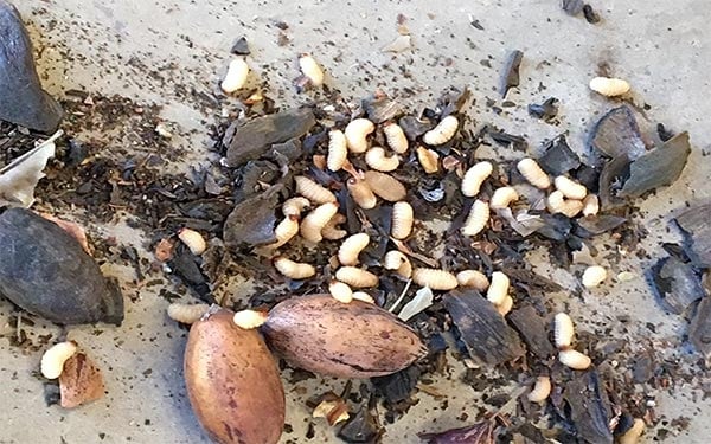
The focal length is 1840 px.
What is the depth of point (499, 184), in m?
0.45
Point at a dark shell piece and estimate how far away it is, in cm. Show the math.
Pixel: (482, 328)
Edge pixels: (450, 291), (512, 359)
Size in the image = √((512 - 450)² + (359 - 291)²) = 92 px
True size ≈ 2.2 cm
Distance = focal length × true size / size in the image = 1840 × 2.2 / 92 = 44.0 cm
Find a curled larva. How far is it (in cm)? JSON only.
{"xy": [356, 277], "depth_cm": 43.1}
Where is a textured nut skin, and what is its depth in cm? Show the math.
Pixel: (340, 338)
Edge pixels: (262, 326), (426, 352)
Size in the image = √((426 - 262)² + (352 - 326)²) = 166 px
True size ≈ 3.8 cm
Distance = focal length × true size / size in the image = 1840 × 3.8 / 166 = 42.1 cm
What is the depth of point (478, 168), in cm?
44.5
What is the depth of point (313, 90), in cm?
45.5
